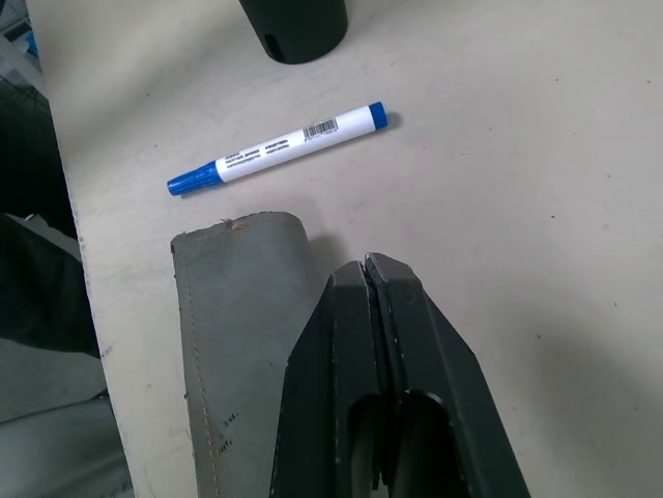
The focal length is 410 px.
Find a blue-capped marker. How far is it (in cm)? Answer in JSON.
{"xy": [365, 119], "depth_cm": 20.7}
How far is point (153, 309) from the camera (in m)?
0.21
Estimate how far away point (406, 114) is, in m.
0.22
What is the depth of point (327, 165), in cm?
21.5
